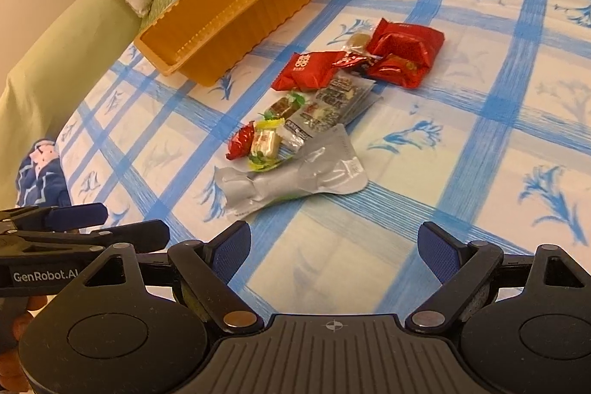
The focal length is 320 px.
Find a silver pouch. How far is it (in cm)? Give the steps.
Location: (291, 178)
Endpoints: (225, 202), (356, 155)
Size in pixels = sqrt((356 - 225)^2 + (202 - 155)^2) = 139 px
Physical size: about 10.9 cm
Depth = focal length * physical size / size in pixels = 320 * 10.9 / 139 = 25.1 cm
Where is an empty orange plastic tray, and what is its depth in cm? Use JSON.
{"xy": [192, 23], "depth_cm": 45.4}
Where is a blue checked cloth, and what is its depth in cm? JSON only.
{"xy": [527, 66], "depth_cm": 24.0}
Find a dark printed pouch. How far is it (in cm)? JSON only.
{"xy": [334, 101], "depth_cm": 25.7}
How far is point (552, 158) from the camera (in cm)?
19.1
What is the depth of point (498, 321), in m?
0.053
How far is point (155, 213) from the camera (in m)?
0.281
